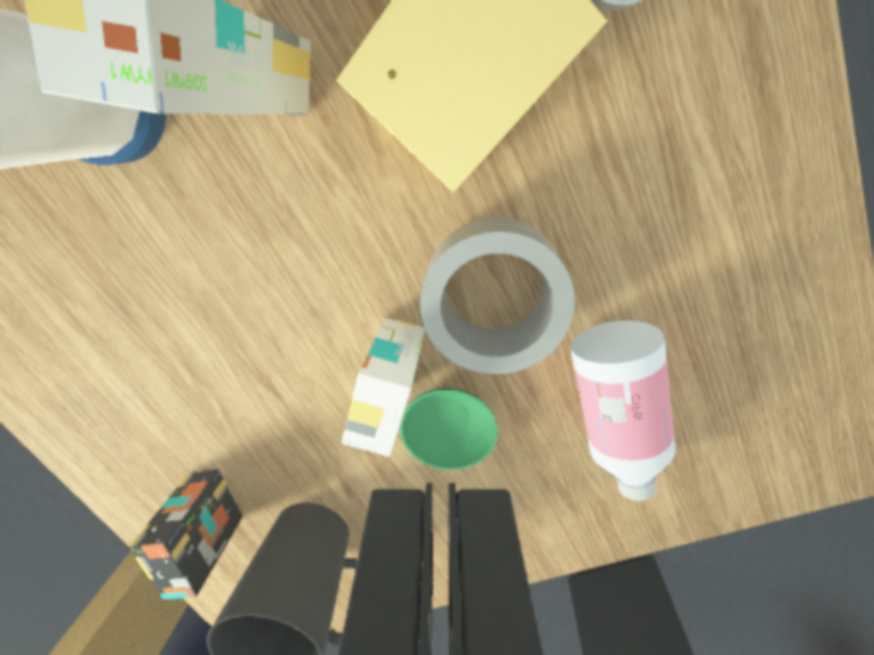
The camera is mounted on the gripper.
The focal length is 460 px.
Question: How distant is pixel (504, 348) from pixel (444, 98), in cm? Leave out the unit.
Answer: 17

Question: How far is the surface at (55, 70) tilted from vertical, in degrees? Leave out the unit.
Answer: 90

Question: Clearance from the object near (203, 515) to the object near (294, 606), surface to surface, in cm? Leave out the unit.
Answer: 3

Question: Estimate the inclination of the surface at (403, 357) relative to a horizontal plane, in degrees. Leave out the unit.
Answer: 90

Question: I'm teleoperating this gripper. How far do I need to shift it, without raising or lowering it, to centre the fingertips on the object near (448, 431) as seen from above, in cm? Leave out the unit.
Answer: 17

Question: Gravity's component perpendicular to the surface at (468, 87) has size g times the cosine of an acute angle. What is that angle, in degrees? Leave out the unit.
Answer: 0

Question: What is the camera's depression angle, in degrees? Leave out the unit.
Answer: 65

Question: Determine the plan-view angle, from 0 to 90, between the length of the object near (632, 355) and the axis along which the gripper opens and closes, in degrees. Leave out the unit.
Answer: 74

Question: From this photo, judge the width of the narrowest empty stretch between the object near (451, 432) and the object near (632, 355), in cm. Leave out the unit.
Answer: 7

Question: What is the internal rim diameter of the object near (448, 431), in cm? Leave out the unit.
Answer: 8

